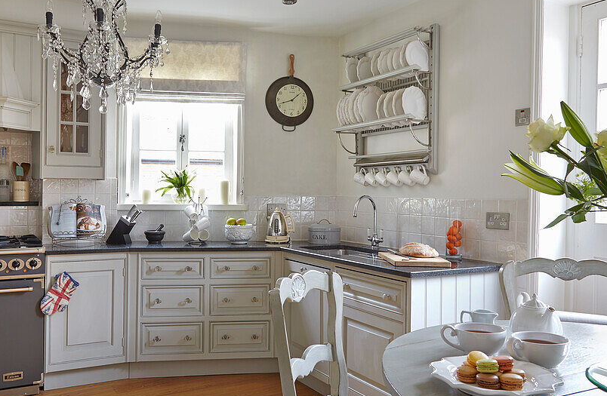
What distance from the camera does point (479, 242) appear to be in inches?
131

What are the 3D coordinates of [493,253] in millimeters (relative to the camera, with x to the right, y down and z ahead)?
(1072, 312, 3250)

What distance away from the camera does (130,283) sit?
12.4 ft

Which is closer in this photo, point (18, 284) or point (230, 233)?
point (18, 284)

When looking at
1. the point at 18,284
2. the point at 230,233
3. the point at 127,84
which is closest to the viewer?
the point at 127,84

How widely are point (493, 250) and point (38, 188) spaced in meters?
3.09

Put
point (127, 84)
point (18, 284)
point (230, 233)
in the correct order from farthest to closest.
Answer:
point (230, 233) → point (18, 284) → point (127, 84)

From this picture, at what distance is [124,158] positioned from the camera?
424cm

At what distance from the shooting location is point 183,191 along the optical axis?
4.29 meters

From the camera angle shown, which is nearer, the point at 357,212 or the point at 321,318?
the point at 321,318

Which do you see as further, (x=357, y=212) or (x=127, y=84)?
(x=357, y=212)

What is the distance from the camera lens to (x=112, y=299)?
3.72 meters

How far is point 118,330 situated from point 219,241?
1.00 meters

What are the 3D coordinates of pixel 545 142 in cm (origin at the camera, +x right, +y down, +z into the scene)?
(53, -12, 127)

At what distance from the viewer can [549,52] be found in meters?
3.01

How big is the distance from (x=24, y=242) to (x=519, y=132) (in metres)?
3.10

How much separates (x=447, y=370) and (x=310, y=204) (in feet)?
11.0

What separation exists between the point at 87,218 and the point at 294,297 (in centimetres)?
262

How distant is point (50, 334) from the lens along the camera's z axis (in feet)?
11.5

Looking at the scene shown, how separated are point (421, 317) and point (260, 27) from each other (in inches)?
106

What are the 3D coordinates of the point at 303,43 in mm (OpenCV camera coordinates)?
(-6, -1291, 4663)

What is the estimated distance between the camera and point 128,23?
4.24 m

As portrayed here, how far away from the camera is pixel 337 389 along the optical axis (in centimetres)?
181
